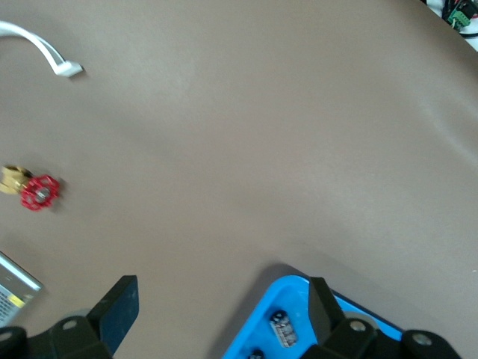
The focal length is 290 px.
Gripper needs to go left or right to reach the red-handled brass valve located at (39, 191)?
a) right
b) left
b) left
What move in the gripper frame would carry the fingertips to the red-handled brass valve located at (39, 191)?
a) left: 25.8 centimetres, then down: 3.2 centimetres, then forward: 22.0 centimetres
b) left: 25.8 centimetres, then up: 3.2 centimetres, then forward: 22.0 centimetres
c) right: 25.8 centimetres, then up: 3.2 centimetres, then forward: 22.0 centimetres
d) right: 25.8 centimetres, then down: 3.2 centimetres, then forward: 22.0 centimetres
b) left: 25.8 centimetres, then up: 3.2 centimetres, then forward: 22.0 centimetres
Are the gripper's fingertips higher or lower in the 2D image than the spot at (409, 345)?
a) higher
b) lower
a) higher
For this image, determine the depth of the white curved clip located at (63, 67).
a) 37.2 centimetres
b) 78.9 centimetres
a) 37.2 centimetres
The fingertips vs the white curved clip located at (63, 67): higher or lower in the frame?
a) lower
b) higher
a) lower
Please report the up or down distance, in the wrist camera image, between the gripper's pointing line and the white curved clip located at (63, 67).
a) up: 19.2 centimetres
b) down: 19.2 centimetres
a) up: 19.2 centimetres
